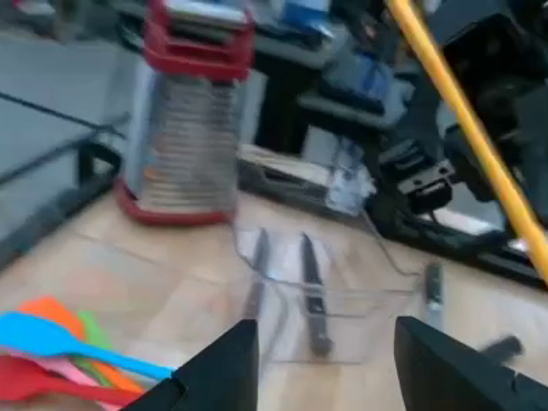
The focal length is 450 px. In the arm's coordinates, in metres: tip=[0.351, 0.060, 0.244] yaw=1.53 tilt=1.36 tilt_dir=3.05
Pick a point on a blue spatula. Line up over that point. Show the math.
Blue spatula: at (20, 332)
Spot straight below the gripper: below the image
Offset right in the image: about -0.173 m
Offset up in the image: about 0.183 m
Image right, in the arm's axes = (cos(yaw), sin(yaw)) = (cos(1.53), sin(1.53)) = (0.041, 0.999)
Image up, in the arm's axes = (-sin(yaw), cos(yaw)) = (-0.999, 0.041)
Move = offset right * image right + offset up * image up = -0.173 * (0.041, 0.999) + 0.183 * (-0.999, 0.041) = (-0.190, -0.165) m
Goal = tip + move = (0.351, 0.060) + (-0.190, -0.165) = (0.161, -0.105) m
Distance to move = sqrt((-0.190)^2 + (-0.165)^2) = 0.252 m
Lined up before moving (within 0.02 m)? 0.252 >= 0.02, so no
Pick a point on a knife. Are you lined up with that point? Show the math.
Knife: at (312, 297)
Spot straight below the gripper: below the image
Offset right in the image: about 0.084 m
Offset up in the image: about 0.331 m
Image right, in the arm's axes = (cos(yaw), sin(yaw)) = (cos(1.53), sin(1.53)) = (0.041, 0.999)
Image up, in the arm's axes = (-sin(yaw), cos(yaw)) = (-0.999, 0.041)
Move = offset right * image right + offset up * image up = 0.084 * (0.041, 0.999) + 0.331 * (-0.999, 0.041) = (-0.327, 0.097) m
Goal = tip + move = (0.351, 0.060) + (-0.327, 0.097) = (0.024, 0.157) m
Distance to move = sqrt((-0.327)^2 + 0.097^2) = 0.341 m
Lined up (within 0.02 m)? 0.341 >= 0.02, so no
